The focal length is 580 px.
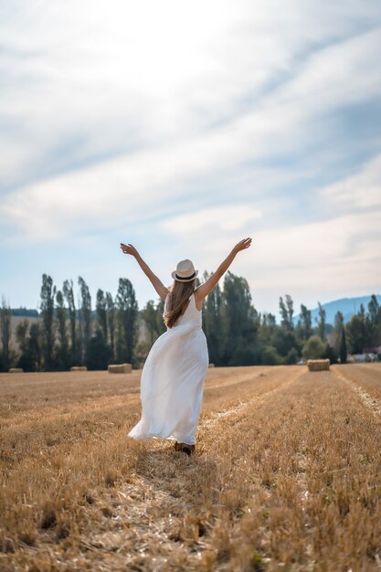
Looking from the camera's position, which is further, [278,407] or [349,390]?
[349,390]

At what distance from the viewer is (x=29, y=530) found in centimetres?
388

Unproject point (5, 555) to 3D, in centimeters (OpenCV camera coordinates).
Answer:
(-114, 166, 355)

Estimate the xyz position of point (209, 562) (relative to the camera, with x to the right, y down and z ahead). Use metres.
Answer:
(0.11, 1.61, 3.36)

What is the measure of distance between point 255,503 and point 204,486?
69 cm

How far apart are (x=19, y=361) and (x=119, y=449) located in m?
60.7

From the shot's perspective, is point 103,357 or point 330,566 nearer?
point 330,566

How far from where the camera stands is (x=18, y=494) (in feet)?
15.3

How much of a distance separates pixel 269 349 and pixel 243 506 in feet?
228

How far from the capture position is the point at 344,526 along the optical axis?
12.8ft

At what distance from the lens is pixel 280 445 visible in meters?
7.19

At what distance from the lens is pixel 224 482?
16.9 ft

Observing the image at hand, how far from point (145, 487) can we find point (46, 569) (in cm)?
189

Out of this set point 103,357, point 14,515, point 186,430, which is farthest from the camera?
point 103,357

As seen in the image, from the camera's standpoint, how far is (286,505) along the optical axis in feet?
14.4

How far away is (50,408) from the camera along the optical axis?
13.3 meters

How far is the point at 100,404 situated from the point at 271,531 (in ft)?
35.2

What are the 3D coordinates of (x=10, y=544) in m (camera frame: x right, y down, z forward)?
(-1.17, 1.68, 3.75)

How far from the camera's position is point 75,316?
72.4m

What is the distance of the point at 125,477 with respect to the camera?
561cm

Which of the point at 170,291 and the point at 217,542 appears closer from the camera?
the point at 217,542

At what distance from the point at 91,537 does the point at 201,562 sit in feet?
2.96

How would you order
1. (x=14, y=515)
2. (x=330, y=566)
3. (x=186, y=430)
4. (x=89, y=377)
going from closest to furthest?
1. (x=330, y=566)
2. (x=14, y=515)
3. (x=186, y=430)
4. (x=89, y=377)
